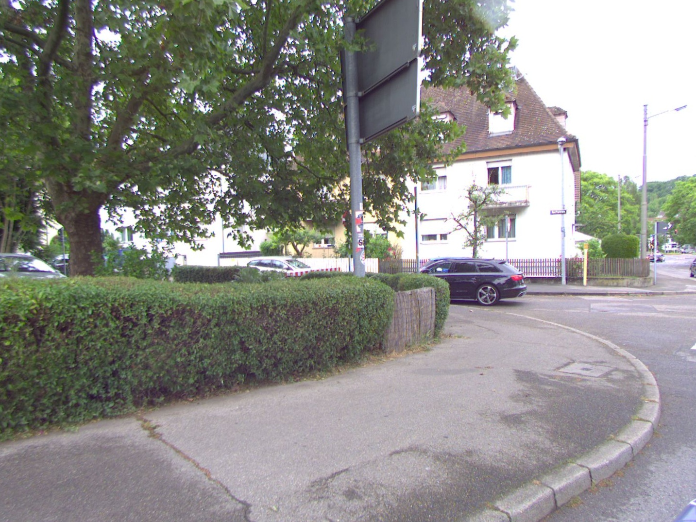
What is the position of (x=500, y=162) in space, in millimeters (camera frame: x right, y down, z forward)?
(8243, -5144, 26725)

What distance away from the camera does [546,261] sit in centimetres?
2222

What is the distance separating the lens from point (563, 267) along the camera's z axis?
22.0 metres

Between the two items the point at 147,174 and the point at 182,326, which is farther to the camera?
the point at 147,174

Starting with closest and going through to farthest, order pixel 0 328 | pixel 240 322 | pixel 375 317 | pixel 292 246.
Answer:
pixel 0 328, pixel 240 322, pixel 375 317, pixel 292 246

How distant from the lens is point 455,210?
1094 inches

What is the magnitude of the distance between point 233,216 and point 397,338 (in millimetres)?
6294

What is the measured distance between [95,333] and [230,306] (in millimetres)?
1194

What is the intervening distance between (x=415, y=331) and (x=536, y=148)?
70.3 ft

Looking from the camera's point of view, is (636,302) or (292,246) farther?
(292,246)

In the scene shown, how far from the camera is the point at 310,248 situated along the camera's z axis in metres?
32.2

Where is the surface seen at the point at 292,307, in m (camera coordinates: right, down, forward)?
(-0.58, 0.46, 4.96)

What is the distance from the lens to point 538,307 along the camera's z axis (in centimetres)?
1458

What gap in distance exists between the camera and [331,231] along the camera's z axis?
11.4 m

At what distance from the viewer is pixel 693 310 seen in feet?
45.9

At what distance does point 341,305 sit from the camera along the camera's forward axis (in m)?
5.46

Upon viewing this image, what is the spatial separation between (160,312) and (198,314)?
16.5 inches

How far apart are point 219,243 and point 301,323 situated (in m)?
31.8

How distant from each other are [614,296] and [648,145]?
15.9m

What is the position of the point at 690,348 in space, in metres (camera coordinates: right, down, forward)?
(5.78, 1.43, 8.54)

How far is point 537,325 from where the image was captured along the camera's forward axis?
10.1 meters

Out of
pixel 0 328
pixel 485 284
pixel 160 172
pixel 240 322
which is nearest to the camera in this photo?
pixel 0 328

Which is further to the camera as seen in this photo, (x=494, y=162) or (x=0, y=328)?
(x=494, y=162)
